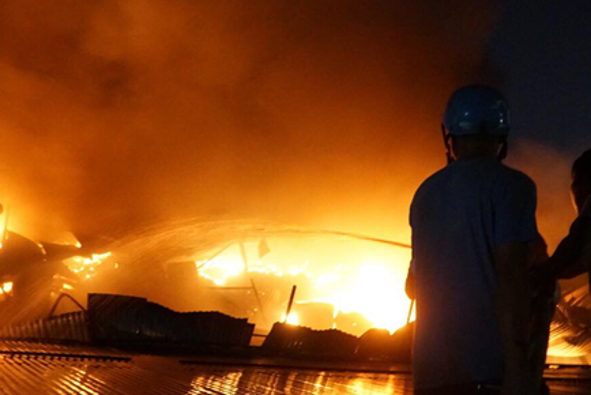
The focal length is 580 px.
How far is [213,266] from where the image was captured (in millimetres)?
23350

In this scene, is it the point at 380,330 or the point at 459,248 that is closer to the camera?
the point at 459,248

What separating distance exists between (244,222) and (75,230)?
19.3ft

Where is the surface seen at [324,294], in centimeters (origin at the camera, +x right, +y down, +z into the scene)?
(130, 445, 2637)

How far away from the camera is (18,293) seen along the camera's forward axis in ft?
49.0

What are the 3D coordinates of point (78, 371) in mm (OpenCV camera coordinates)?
(-2349, 1880, 6144)

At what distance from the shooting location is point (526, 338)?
65.3 inches

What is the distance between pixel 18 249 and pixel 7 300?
4.38ft

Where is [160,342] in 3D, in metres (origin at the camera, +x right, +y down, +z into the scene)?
(-2.45, 2.63, 10.35)

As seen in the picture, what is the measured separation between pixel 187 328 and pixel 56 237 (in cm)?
926

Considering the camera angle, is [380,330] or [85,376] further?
[380,330]

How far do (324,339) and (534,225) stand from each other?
34.6 feet

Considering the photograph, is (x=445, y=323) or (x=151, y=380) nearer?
(x=445, y=323)

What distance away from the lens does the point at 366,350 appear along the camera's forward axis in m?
12.4

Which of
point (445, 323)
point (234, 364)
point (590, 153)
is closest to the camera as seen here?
point (445, 323)

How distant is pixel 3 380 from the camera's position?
5.01 m

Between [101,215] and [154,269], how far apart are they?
2545 mm

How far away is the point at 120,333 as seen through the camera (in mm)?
9989

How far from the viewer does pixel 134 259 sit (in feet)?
62.7

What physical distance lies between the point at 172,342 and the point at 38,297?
6.84 meters

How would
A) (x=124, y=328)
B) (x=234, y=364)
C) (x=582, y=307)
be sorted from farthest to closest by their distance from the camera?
(x=582, y=307) > (x=124, y=328) > (x=234, y=364)

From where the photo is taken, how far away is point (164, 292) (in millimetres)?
19567

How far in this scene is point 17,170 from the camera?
18236 mm
